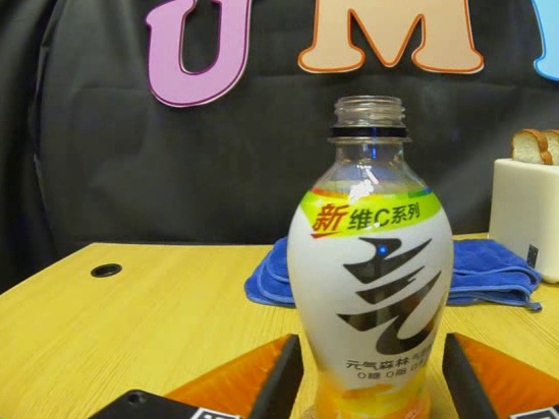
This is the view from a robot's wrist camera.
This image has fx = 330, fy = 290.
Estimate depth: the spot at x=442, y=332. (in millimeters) 242 mm.
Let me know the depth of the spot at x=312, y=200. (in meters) 0.105 m.
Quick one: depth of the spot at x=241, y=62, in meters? 0.546 m.
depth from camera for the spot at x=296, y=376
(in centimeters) 13.3 cm.
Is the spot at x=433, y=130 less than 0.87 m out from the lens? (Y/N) Y.
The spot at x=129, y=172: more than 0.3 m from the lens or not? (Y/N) Y.
